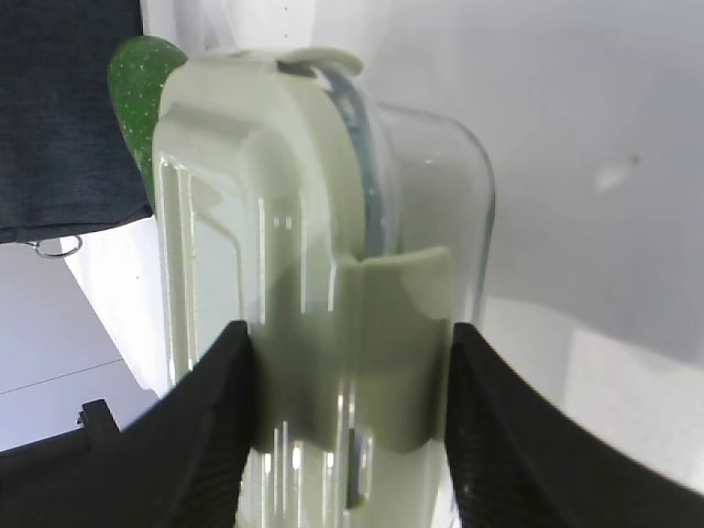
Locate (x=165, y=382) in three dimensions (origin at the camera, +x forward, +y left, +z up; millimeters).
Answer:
(446, 155, -114)

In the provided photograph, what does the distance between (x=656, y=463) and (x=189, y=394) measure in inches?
3.75

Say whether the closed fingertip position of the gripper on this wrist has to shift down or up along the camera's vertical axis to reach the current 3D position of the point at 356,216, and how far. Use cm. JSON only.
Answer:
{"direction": "up", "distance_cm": 3.0}

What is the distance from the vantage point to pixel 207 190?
0.129 meters

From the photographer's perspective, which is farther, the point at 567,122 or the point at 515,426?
the point at 567,122

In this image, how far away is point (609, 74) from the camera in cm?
10.5

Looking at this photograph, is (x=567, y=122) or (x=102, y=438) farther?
(x=102, y=438)

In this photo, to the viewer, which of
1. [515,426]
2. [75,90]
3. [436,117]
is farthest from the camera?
[75,90]

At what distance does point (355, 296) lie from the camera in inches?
3.56

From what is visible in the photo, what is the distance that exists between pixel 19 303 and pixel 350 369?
1.330 metres

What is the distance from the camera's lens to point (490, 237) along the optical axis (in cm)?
14.1

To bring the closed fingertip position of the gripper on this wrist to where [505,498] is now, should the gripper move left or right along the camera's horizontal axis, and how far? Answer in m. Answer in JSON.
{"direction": "right", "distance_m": 0.022}

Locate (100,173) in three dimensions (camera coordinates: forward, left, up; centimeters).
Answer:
(31.9, 14.9, 4.2)

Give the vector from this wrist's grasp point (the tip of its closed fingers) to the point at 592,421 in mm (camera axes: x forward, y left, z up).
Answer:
(3, -55, -15)

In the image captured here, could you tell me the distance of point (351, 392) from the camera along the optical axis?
0.095 m

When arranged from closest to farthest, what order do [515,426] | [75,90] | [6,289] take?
[515,426] → [75,90] → [6,289]

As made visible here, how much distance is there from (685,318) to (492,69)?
0.220ft

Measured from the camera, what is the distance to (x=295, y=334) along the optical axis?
0.327 feet

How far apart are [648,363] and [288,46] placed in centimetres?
15.4

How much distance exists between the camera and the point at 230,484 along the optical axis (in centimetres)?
9.0

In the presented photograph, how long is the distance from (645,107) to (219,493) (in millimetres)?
99

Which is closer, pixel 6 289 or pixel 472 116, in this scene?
pixel 472 116

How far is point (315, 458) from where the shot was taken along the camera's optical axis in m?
0.103

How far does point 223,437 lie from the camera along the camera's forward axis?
0.085 m

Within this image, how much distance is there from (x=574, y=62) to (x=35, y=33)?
0.910ft

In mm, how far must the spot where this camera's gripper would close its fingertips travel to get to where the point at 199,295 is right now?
49

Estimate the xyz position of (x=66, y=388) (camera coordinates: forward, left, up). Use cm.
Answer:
(123.6, 65.4, -32.8)
